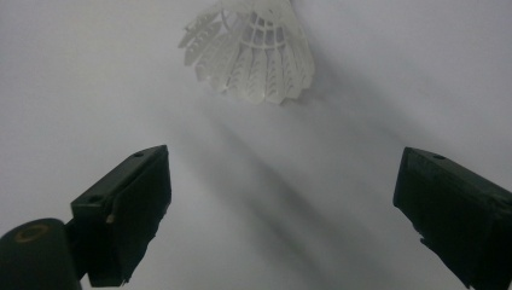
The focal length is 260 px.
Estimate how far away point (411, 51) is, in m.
0.15
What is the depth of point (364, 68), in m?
0.15
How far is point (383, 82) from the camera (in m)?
0.15
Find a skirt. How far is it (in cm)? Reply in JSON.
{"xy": [252, 51], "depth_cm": 15.8}
